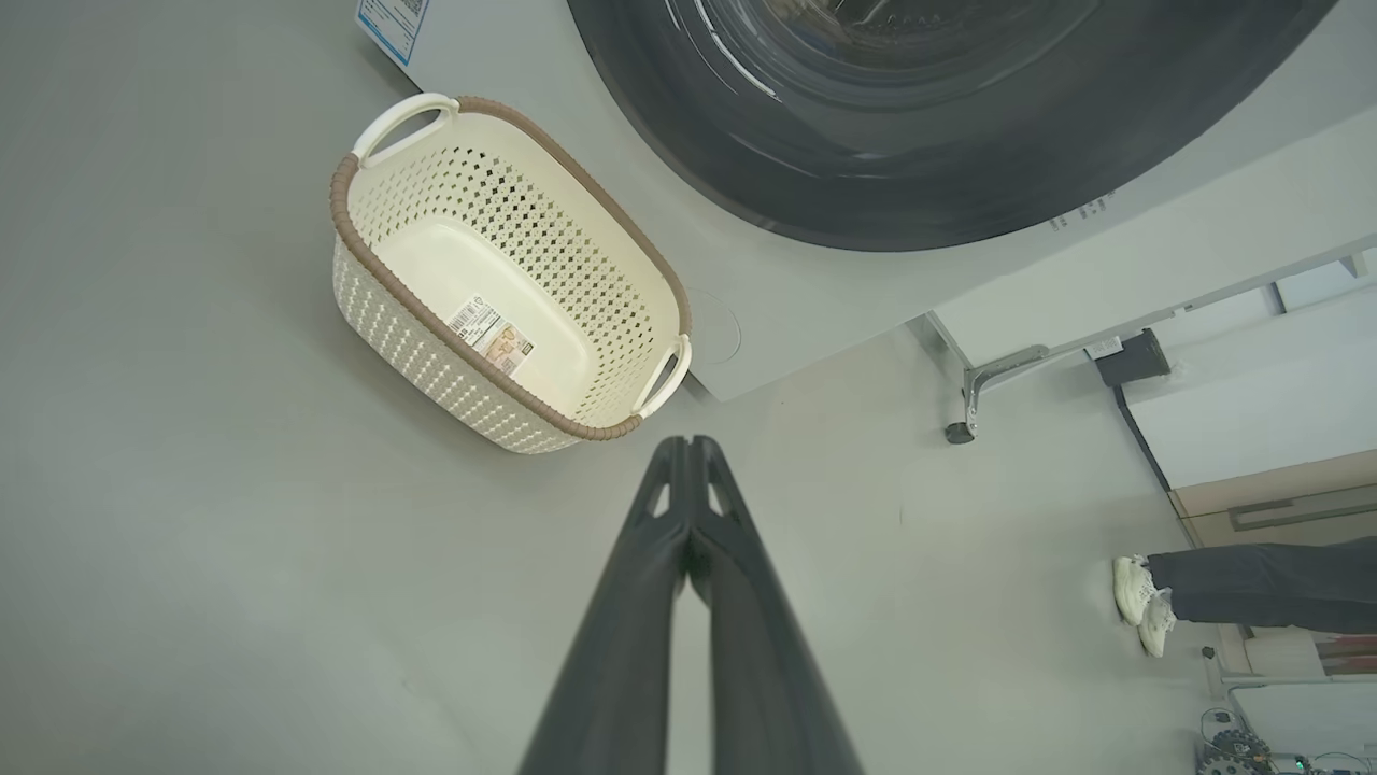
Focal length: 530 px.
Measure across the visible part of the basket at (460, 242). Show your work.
Actual span ≈ 28.8 cm
Edge pixels: (359, 140), (640, 422)
Span in the image = √((640 - 359)² + (422 - 140)²) = 398 px
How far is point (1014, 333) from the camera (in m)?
1.16
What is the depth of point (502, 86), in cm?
50.3
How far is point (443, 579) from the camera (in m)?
0.43
